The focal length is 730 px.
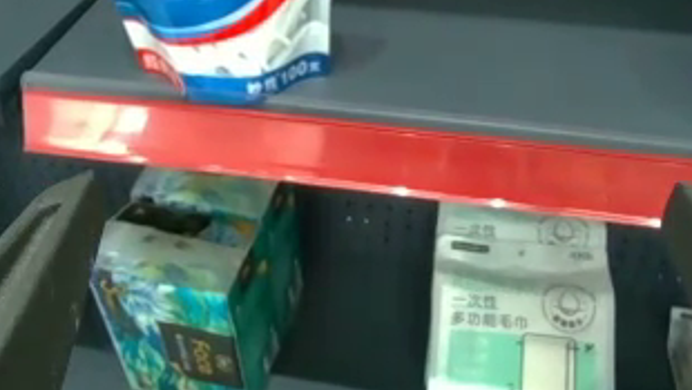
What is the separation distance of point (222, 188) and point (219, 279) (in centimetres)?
10.8

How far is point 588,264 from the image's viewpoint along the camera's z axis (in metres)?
0.695

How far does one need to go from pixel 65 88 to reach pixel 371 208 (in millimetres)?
432

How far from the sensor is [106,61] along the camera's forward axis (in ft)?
1.438

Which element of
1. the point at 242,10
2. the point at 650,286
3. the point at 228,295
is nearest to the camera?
the point at 242,10

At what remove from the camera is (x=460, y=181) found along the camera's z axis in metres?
0.407

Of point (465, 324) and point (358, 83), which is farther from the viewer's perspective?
point (465, 324)

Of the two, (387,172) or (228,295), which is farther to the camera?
(228,295)

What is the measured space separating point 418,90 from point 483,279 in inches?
11.89

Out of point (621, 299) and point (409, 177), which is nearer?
point (409, 177)

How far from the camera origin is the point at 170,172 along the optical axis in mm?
665

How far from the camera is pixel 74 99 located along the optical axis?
42.3cm

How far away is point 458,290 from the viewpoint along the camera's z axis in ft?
2.218

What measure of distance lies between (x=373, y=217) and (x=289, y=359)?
184mm

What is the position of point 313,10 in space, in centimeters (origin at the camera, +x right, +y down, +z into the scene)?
(-1.8, -10.2, 41.2)

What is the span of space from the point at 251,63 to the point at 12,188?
51.4 cm

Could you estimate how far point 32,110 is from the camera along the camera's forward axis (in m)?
0.428

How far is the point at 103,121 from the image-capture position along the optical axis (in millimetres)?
423

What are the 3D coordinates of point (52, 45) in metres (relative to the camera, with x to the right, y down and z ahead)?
(-0.187, -0.094, 0.468)

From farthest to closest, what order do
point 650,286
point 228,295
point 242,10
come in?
point 650,286 → point 228,295 → point 242,10

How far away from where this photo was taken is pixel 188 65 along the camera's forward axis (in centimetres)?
40.7

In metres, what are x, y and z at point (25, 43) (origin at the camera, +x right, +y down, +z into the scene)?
(-0.196, -0.092, 0.450)

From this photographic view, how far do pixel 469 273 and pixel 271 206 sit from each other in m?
0.196
